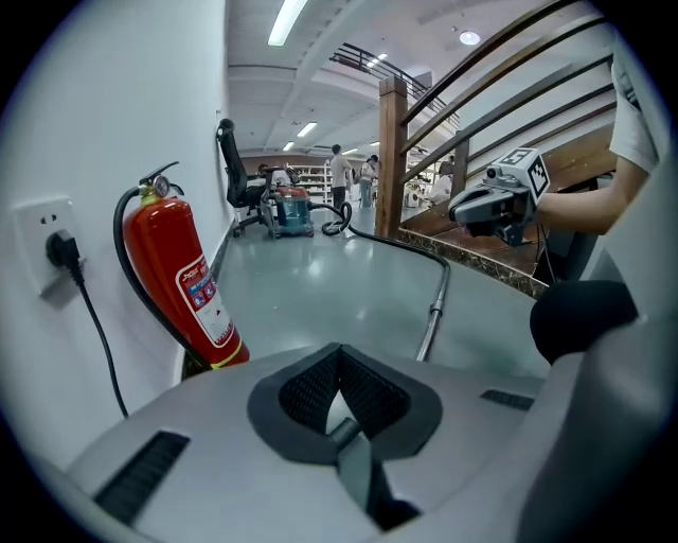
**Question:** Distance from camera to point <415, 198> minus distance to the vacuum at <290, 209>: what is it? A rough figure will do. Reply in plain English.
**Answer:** Around 2.4 m deeper.

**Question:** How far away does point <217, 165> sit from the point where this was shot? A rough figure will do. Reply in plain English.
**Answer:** The depth is 1.1 m.

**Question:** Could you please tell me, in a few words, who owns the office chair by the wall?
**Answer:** I can't tell from the photo.

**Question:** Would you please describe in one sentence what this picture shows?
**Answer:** A fisheye view from a gripper shows an indoor space with a fire extinguisher by a white wall, a vacuum cleaner with a long hose on the floor, an office chair, a wooden staircase railing, and several people.

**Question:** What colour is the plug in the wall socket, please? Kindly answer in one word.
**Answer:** Black

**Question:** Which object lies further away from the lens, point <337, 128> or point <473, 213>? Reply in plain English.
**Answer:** Point <337, 128> sits farther back.

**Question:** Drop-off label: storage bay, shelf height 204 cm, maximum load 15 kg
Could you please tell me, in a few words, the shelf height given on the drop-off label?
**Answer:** 204 cm

